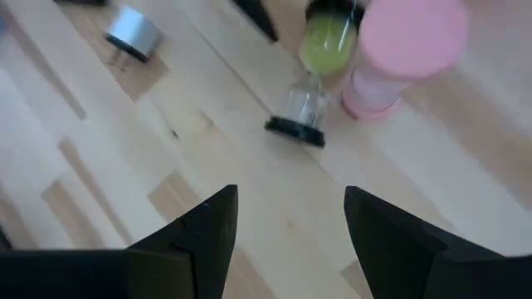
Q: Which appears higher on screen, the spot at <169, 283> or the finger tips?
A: the finger tips
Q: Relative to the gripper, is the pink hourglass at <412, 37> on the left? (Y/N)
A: N
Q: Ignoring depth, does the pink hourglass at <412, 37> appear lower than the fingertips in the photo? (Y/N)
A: N
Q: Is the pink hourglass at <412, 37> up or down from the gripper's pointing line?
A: up
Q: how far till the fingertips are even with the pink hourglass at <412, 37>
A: 30 millimetres
